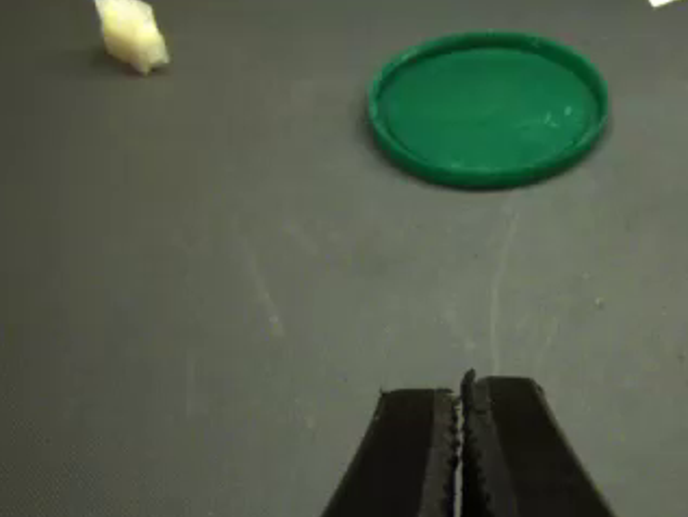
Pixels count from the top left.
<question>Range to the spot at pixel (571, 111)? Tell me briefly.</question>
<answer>The depth is 42.5 centimetres.</answer>
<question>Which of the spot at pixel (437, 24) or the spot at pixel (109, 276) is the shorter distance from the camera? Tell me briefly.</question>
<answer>The spot at pixel (109, 276) sits closer.</answer>
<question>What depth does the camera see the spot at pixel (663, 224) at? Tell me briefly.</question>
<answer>That's 36.9 centimetres.</answer>
